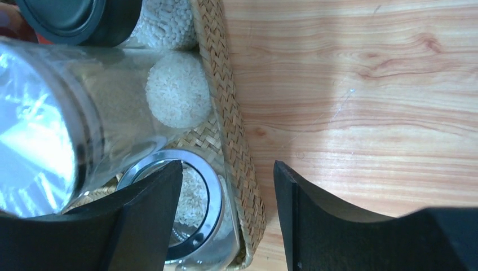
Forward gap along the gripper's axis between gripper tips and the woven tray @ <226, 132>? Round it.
1 in
